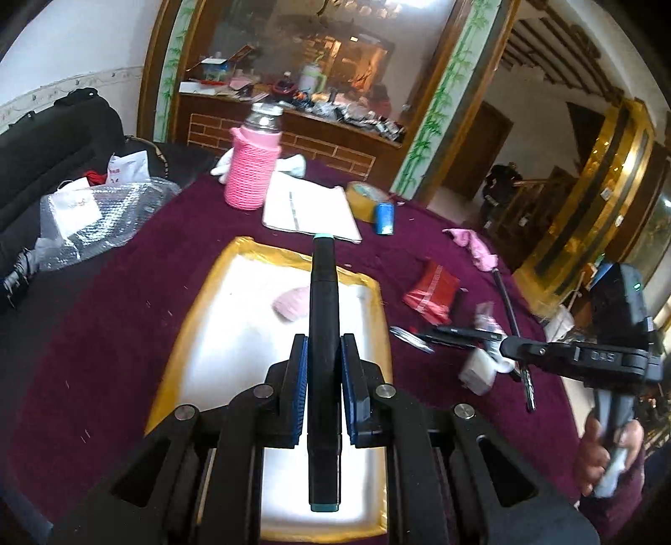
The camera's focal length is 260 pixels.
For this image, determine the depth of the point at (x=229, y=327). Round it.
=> 26cm
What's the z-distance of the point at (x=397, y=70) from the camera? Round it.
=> 99cm
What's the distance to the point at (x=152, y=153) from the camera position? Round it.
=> 91cm
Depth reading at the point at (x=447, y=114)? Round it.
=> 110cm
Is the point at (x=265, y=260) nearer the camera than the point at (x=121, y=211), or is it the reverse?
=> the point at (x=265, y=260)
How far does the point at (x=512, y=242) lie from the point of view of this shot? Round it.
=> 256cm
